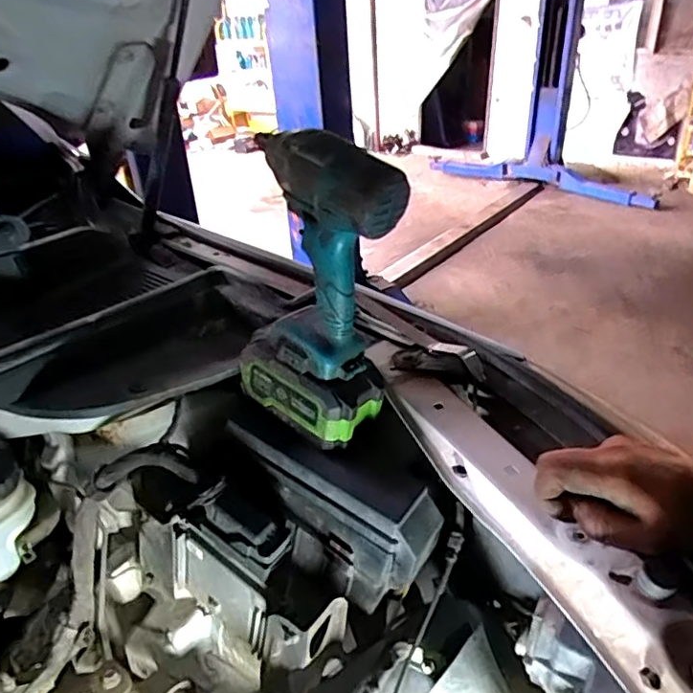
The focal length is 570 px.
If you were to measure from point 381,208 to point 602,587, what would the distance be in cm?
29.8

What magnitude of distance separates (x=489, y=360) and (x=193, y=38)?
50.0 centimetres

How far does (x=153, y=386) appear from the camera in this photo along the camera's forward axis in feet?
1.73

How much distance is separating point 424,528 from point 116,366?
0.32 meters

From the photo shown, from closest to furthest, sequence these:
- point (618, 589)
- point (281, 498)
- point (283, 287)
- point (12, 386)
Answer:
point (618, 589), point (12, 386), point (281, 498), point (283, 287)

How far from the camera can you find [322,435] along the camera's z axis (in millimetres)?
526

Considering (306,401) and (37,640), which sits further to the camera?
(37,640)

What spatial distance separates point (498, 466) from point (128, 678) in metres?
0.41

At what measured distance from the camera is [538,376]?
56.9cm

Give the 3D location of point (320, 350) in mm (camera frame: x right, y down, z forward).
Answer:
(-23, 4, 506)

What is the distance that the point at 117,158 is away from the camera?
795mm

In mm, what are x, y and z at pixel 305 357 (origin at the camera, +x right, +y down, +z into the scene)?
(-36, 10, 512)

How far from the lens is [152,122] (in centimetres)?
77.2

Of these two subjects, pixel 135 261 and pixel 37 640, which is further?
pixel 135 261

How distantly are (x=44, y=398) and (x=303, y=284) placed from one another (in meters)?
0.35

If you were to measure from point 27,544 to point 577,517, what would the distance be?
46.1 cm

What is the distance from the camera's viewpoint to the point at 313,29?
7.124 feet

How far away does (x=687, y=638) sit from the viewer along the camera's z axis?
34.9 cm

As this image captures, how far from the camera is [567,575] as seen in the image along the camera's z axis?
1.270ft

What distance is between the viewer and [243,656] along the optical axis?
609 mm

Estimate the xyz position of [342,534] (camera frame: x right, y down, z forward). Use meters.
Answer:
(-0.003, 0.168, 0.517)

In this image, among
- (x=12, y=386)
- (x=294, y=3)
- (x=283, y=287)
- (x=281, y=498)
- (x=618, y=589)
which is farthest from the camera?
(x=294, y=3)

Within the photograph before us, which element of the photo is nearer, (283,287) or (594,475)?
(594,475)
